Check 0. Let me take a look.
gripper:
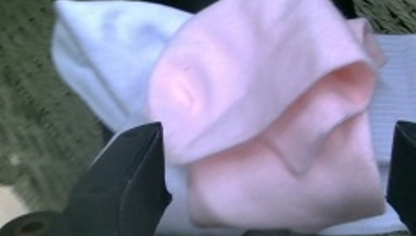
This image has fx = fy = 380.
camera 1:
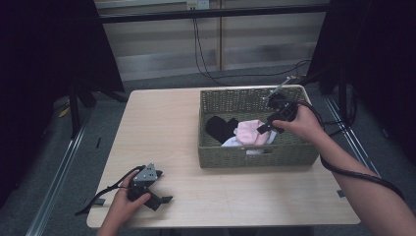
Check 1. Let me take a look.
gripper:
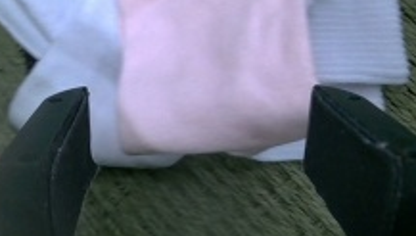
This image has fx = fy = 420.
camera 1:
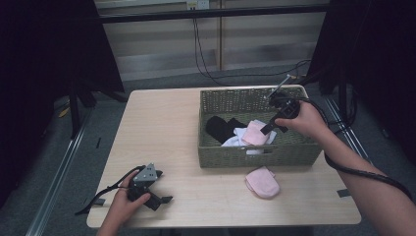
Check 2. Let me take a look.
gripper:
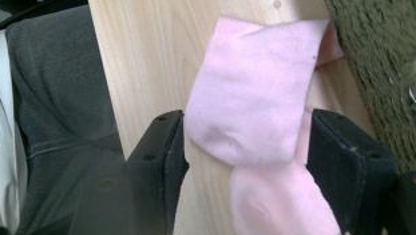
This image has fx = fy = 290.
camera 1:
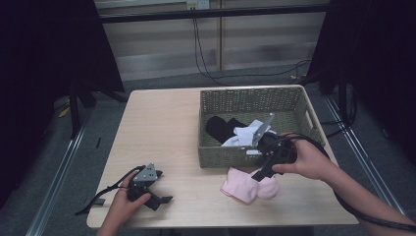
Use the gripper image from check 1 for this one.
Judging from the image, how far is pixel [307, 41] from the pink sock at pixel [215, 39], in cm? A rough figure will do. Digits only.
3
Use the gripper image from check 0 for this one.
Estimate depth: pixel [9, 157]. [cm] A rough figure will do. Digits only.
17
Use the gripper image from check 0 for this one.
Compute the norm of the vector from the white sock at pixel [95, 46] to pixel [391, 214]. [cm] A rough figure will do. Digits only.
17
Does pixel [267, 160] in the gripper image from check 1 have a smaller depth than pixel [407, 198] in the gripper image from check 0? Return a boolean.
False
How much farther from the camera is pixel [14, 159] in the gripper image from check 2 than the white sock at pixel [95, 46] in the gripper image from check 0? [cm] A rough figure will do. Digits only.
11
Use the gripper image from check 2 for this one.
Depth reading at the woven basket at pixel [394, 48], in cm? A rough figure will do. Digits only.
13
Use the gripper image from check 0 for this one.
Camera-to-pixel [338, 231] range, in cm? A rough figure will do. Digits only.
18
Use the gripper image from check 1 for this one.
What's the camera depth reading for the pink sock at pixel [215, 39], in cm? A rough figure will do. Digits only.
16
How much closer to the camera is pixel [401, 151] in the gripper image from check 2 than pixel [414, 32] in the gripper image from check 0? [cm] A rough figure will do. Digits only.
4
